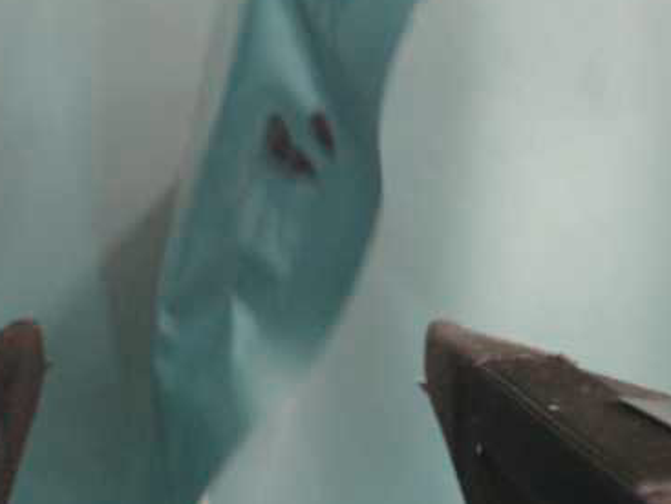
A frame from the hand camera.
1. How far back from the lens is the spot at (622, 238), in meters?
0.214 m
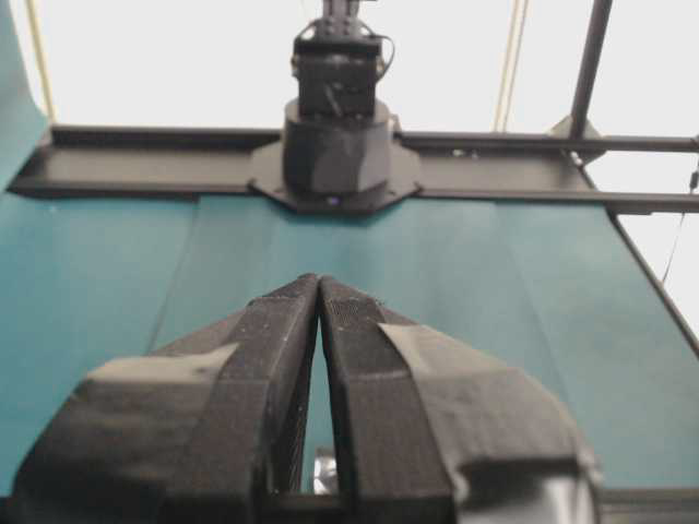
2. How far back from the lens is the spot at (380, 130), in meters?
0.685 m
